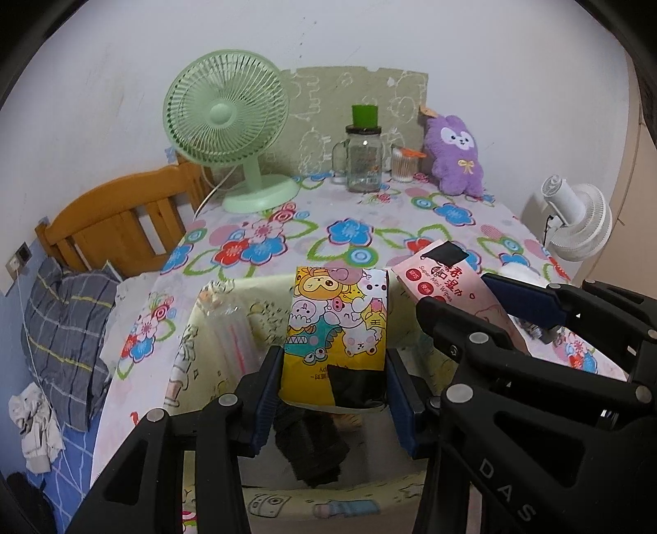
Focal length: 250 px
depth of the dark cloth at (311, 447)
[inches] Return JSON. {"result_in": 5.0}
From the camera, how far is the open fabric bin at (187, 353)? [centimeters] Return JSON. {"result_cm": 14.1}
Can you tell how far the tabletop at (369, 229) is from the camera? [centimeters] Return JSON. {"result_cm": 40.3}
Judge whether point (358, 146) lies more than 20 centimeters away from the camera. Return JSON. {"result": true}
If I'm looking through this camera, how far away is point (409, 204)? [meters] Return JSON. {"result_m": 0.467}
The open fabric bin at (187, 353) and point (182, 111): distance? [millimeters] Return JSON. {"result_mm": 383}
